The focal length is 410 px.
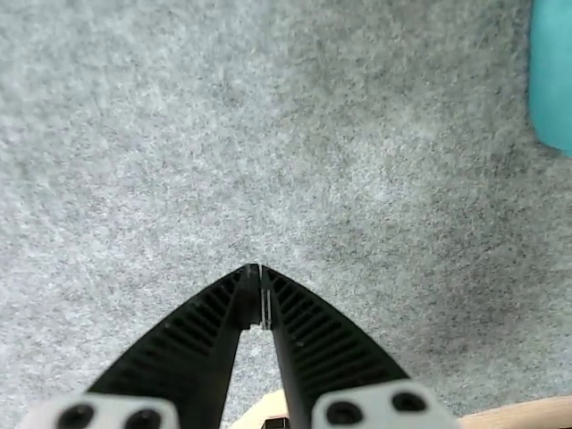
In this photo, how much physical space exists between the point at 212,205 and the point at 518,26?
0.439 ft

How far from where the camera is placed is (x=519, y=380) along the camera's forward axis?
23.3 cm

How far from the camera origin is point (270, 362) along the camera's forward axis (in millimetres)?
224

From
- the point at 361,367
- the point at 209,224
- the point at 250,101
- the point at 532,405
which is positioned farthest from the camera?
the point at 532,405

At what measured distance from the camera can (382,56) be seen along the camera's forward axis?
0.149 meters

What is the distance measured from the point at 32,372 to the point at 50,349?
0.076ft

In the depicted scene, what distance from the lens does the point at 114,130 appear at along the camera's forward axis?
0.528 feet

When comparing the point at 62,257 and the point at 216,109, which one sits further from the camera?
the point at 62,257

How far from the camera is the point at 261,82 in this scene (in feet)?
0.500

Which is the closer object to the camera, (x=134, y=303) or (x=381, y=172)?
(x=381, y=172)

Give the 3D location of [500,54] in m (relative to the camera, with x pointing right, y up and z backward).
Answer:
(0.082, 0.056, -0.148)

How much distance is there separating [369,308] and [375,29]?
13.1cm

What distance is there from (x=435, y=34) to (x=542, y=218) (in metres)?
0.098

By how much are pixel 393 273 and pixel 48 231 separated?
6.32 inches

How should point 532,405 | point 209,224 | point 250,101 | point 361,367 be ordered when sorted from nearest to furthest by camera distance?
point 361,367 < point 250,101 < point 209,224 < point 532,405

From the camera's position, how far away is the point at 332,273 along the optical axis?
0.196 meters

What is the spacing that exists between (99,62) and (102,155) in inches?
1.44

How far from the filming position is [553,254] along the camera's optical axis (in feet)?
0.628

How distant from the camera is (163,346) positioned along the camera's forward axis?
0.093 m

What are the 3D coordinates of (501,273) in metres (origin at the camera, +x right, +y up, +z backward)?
(0.108, -0.031, -0.196)

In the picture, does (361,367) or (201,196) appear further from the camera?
(201,196)

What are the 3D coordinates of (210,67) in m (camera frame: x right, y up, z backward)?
(-0.024, 0.052, -0.150)

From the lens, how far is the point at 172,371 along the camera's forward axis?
0.086 meters
